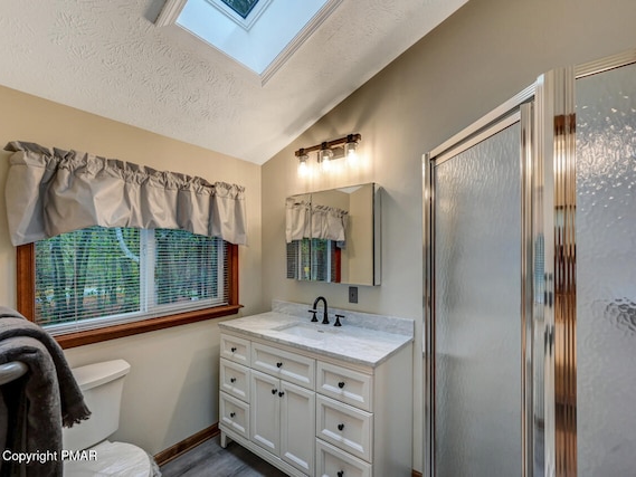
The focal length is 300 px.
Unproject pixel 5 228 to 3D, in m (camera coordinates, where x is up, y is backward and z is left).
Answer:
(0.05, -1.37, 1.46)

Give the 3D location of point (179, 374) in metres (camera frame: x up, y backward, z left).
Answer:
(-0.92, -1.99, 0.94)

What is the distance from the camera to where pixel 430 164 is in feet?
5.01

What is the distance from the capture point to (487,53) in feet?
5.16

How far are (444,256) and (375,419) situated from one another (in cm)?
84

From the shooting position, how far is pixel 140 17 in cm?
130

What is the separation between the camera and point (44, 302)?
151 cm

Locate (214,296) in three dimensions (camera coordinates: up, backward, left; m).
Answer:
(-0.45, -2.29, 0.81)

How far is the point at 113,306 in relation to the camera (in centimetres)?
177

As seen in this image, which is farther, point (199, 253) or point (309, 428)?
point (199, 253)

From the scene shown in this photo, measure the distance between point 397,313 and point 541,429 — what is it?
3.42ft

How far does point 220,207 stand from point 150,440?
1558 mm

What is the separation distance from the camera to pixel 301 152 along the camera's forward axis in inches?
88.9

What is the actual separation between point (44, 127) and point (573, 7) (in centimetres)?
258

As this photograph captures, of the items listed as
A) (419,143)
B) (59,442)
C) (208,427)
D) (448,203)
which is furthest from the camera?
(208,427)

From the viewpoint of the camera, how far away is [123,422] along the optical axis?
172 cm

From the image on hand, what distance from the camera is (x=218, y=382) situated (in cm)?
222

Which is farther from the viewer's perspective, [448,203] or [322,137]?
[322,137]

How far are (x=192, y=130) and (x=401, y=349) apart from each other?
6.22 ft

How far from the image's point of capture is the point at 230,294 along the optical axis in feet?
7.69

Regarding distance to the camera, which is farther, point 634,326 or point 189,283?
point 189,283

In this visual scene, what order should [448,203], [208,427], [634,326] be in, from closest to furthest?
[634,326], [448,203], [208,427]

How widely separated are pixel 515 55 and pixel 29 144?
240 centimetres
